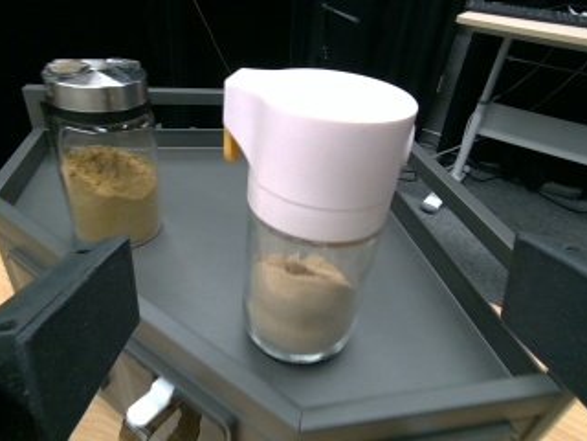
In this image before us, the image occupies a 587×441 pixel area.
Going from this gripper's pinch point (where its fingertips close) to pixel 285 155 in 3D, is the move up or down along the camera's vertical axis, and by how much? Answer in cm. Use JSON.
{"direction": "up", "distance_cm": 3.0}

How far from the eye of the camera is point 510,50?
6.743ft

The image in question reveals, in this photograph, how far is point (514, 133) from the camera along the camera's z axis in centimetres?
206.6

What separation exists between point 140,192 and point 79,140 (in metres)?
0.047

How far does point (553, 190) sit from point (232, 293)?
104.63 inches

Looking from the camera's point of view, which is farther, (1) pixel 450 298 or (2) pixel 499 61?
(2) pixel 499 61

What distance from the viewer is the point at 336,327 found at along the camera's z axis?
0.645ft

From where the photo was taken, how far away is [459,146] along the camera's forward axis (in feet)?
7.758

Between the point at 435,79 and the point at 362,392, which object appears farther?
the point at 435,79

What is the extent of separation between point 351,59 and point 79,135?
2.255 metres

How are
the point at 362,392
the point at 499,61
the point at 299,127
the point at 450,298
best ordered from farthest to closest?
the point at 499,61, the point at 450,298, the point at 362,392, the point at 299,127

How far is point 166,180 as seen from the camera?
13.24 inches

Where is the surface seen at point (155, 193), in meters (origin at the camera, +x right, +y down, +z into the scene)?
(-0.089, -0.017, 0.254)

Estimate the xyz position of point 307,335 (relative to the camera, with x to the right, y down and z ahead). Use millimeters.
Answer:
(7, 55, 192)

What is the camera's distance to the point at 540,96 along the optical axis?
2078 mm

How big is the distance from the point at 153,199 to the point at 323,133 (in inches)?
5.99

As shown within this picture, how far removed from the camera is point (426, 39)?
2.090 metres

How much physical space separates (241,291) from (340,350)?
2.78 inches

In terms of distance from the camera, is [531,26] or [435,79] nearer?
[531,26]

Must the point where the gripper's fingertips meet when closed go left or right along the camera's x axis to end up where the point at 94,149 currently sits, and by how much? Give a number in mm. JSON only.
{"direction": "left", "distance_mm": 111}

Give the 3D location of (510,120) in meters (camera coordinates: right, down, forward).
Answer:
(1.120, -0.516, 2.078)

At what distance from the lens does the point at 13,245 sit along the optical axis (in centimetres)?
23.8

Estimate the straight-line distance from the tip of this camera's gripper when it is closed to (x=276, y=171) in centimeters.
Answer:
4.9

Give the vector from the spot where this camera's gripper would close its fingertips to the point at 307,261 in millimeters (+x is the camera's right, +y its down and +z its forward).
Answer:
(0, 11, 57)

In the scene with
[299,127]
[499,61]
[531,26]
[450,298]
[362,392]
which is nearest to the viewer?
[299,127]

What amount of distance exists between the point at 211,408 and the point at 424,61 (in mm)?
2310

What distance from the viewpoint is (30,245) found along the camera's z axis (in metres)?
0.224
